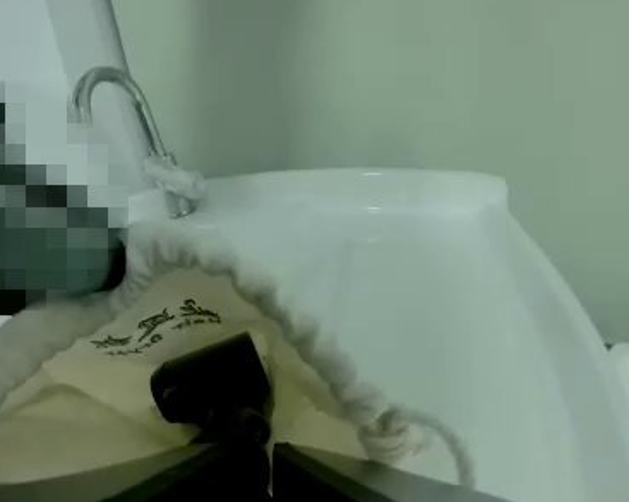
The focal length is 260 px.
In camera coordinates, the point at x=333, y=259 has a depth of 312 mm.
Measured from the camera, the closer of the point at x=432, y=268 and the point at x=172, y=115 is the point at x=432, y=268.
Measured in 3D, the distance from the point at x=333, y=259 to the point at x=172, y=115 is 555 mm.
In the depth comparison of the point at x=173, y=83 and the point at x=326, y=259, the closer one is the point at x=326, y=259.
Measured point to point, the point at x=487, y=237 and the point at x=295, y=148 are 396 mm apart.
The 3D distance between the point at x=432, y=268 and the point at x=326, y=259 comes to 119 mm.
